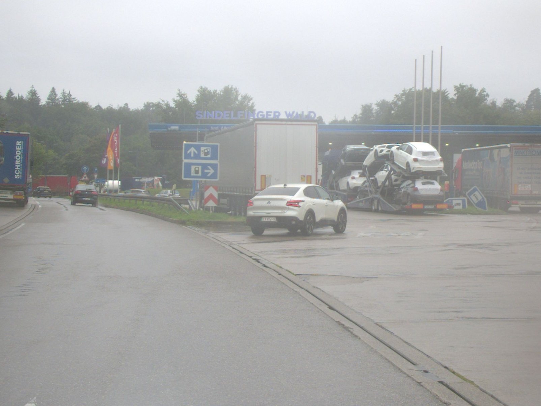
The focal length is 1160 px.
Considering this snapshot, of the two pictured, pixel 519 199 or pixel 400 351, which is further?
pixel 519 199

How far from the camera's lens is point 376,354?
1052cm

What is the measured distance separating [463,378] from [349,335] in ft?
8.89

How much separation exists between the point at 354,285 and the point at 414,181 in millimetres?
43449

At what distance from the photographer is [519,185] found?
66198mm

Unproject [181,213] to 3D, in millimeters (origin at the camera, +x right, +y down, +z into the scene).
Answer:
(-3497, 410, 45524)

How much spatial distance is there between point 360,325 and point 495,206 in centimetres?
5189

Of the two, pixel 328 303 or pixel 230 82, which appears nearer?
pixel 328 303

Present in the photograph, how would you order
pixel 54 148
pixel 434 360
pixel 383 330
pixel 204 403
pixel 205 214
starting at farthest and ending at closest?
1. pixel 54 148
2. pixel 205 214
3. pixel 383 330
4. pixel 434 360
5. pixel 204 403

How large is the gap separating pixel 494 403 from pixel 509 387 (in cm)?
28

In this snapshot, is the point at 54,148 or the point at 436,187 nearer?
the point at 436,187

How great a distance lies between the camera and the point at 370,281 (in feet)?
60.5

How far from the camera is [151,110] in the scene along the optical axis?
47512 millimetres

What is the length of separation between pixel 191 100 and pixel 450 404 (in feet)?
132

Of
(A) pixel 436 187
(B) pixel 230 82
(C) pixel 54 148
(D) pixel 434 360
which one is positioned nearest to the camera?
(D) pixel 434 360

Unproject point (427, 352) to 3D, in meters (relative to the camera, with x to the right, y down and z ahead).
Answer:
(1.46, 1.37, 10.70)

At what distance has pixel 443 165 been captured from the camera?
5806 cm

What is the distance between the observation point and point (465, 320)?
43.1 feet

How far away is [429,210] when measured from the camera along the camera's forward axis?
57902mm

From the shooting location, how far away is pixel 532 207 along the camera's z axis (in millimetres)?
66580

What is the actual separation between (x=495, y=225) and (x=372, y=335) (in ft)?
172

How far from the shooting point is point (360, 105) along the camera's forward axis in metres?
45.2

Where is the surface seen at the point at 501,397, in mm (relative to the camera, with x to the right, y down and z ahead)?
(1691, 1408, 8450)
